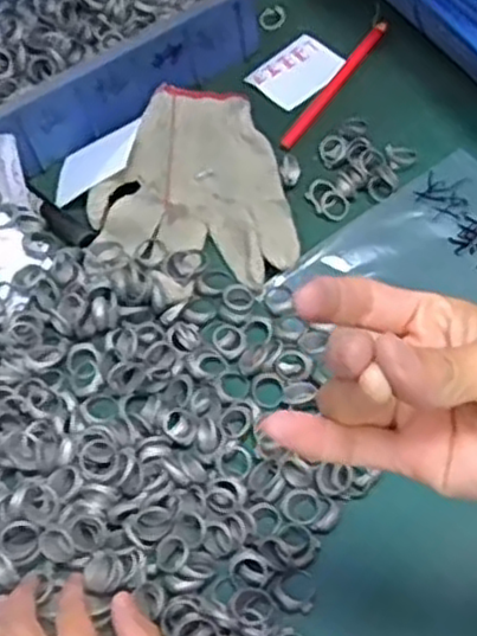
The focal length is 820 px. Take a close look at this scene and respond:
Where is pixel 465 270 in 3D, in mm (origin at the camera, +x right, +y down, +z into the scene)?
(160, -33, 556)

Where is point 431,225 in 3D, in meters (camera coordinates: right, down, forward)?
(0.139, -0.066, 0.575)

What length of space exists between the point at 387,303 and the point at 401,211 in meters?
0.332

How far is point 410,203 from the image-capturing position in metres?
0.590

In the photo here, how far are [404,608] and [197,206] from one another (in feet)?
1.044

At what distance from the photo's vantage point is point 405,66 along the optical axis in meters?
0.695

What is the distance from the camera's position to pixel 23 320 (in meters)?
0.565

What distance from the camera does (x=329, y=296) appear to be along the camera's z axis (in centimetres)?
25.1

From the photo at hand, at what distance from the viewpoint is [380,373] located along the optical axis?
0.221 m

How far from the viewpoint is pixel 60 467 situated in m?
0.489

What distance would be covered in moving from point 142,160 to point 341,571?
1.140 feet

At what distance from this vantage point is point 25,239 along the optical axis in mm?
617

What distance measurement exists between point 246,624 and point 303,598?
3.4 centimetres

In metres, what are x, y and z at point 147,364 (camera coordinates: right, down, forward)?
(-0.056, 0.030, 0.538)

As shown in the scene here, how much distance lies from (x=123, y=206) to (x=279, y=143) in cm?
13.1

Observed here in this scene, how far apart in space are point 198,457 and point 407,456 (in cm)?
25.6

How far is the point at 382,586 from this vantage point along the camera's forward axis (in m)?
0.447

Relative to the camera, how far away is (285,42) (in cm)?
72.7
